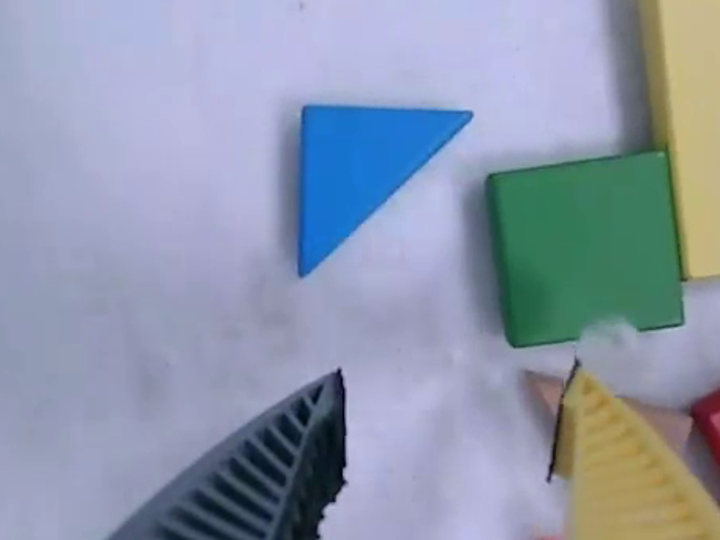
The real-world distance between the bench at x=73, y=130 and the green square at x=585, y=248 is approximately 11.0cm.
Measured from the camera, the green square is 14.2cm away.
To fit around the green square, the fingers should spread 3.6cm.
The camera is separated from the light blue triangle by 14.2cm.
